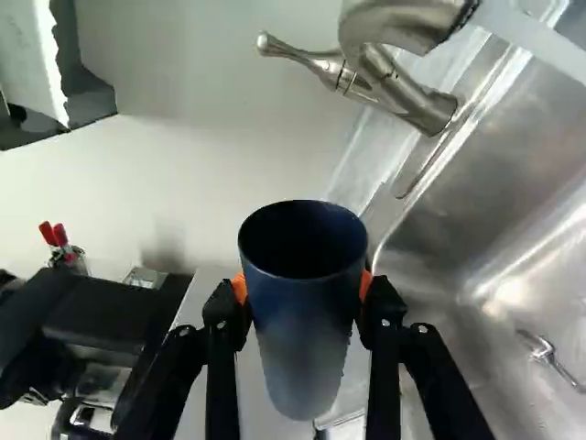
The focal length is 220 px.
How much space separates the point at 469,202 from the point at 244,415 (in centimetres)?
49.7

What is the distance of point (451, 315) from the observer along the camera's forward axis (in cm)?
36.5

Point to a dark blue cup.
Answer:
[309, 316]

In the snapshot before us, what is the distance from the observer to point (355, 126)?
1.344ft

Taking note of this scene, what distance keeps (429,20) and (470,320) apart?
1.428 feet

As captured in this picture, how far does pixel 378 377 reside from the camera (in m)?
0.10

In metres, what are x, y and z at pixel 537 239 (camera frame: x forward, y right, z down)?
(0.323, 0.358, 0.018)

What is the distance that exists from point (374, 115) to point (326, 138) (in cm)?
9.6

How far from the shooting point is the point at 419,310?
359 mm

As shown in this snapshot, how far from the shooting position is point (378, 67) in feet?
0.69

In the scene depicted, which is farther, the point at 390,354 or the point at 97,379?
the point at 97,379

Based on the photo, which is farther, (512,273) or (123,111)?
(123,111)

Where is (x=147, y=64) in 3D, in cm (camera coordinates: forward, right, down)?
(35.8, -25.5, -27.2)

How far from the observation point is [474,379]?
29.8 cm

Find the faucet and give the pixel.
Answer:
[404, 91]

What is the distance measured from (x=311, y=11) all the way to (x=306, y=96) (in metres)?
0.11

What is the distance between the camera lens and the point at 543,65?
0.735ft

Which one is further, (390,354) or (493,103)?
(493,103)

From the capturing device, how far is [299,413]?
165mm
